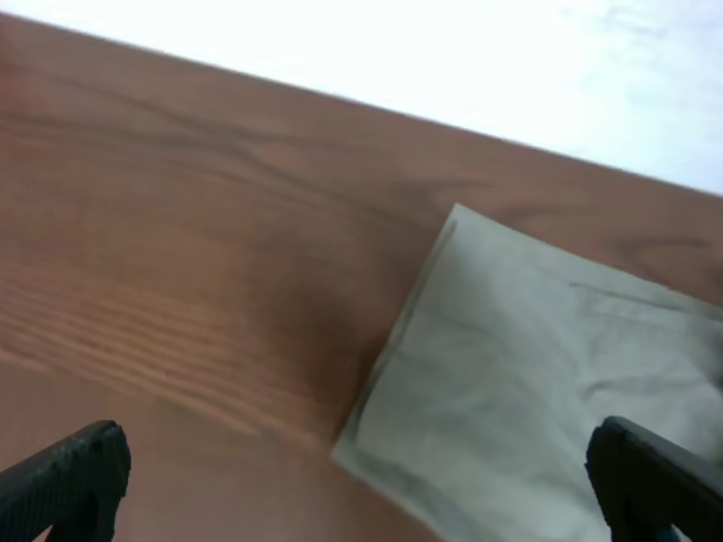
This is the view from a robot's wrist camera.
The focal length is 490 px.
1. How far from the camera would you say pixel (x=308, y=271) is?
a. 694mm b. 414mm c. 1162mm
b
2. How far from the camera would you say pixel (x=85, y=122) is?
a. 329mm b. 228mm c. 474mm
c
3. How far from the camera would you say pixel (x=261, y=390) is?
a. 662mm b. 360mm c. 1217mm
b
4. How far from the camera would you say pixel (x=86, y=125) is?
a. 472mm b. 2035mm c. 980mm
a
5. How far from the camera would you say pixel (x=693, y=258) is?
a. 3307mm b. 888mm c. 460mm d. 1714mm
c
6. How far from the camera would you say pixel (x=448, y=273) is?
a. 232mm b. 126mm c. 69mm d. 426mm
d
